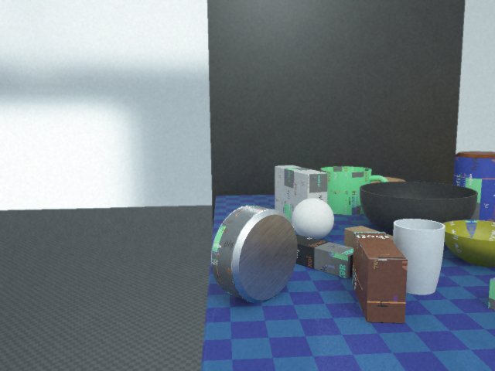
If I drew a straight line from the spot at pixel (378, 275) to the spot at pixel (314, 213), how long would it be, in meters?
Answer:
0.22 meters.
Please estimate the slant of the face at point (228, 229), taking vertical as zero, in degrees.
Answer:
42°.
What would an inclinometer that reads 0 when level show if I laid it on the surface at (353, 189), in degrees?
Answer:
88°.
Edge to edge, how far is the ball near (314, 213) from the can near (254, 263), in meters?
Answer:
0.14 meters.
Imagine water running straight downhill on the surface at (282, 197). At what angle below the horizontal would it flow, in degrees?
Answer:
90°.
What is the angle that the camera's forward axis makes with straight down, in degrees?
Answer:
81°.
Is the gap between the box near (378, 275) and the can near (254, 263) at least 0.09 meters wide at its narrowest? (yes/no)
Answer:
No.
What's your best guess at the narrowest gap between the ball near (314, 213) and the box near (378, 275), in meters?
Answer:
0.14 meters.
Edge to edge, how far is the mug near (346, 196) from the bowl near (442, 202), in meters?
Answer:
0.04 meters.
